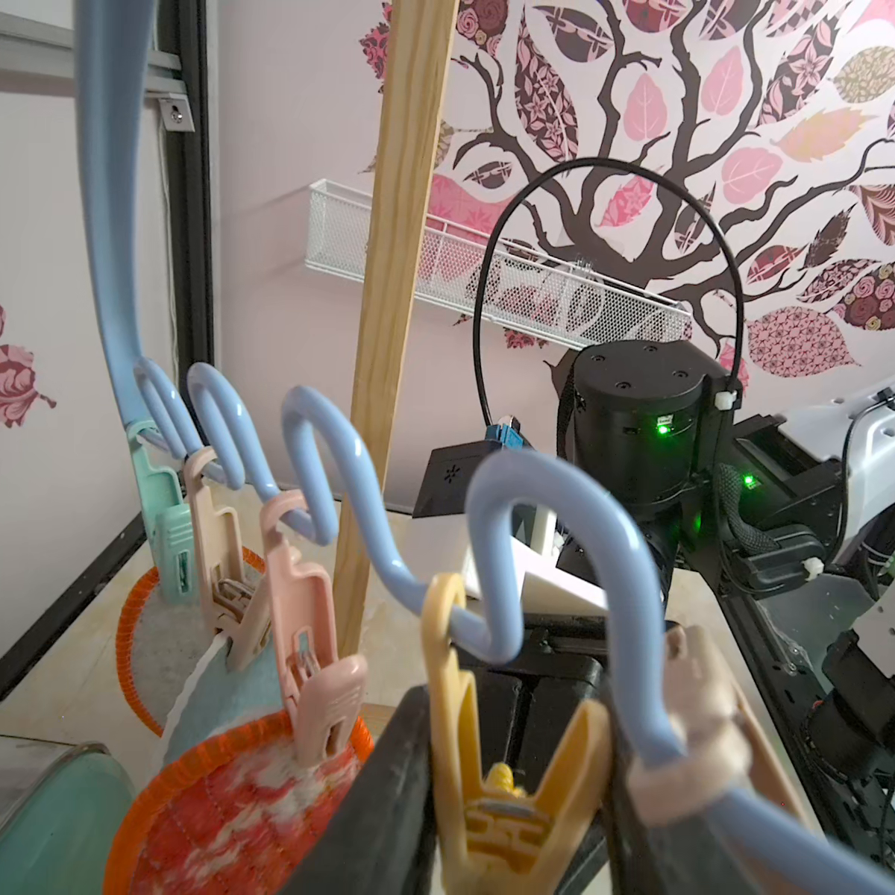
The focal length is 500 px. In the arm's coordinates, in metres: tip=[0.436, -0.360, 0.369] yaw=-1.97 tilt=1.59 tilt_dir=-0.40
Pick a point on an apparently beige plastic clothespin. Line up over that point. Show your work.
Apparently beige plastic clothespin: pixel (503, 843)
Going straight down, the gripper lands at: (511, 711)
Offset right in the image ≈ -0.001 m
Offset up in the image ≈ -0.020 m
Image right, in the arm's axes = (cos(yaw), sin(yaw)) = (cos(-1.97), sin(-1.97)) = (-0.389, -0.921)
Image up, in the arm's axes = (-sin(yaw), cos(yaw)) = (0.921, -0.389)
Move = offset right × image right + offset up × image up = -0.001 × (-0.389, -0.921) + (-0.020) × (0.921, -0.389) = (-0.018, 0.009) m
Target = tip + move = (0.436, -0.360) + (-0.018, 0.009) = (0.418, -0.351) m
Length of the move = √((-0.018)² + 0.009²) = 0.02012 m
Lined up before the move (within 0.02 m)? 0.02012 ≥ 0.02, so no
